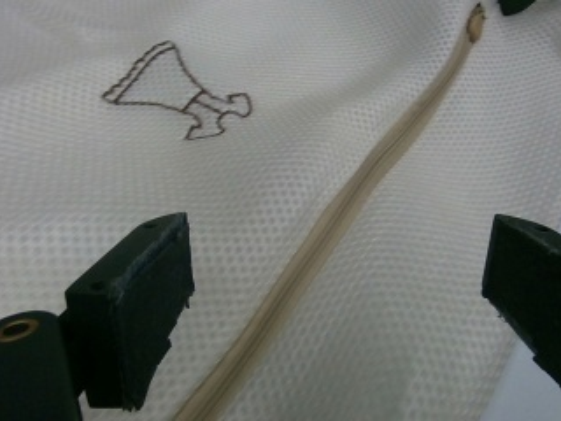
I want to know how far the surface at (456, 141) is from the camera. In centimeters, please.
20.5 centimeters
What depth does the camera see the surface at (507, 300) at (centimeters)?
9.0 centimeters
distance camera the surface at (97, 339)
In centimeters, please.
6.4 centimeters
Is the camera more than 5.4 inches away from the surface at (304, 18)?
yes
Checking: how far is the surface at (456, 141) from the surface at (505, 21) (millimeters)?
105 millimeters
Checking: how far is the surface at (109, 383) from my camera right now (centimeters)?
6.6 centimeters
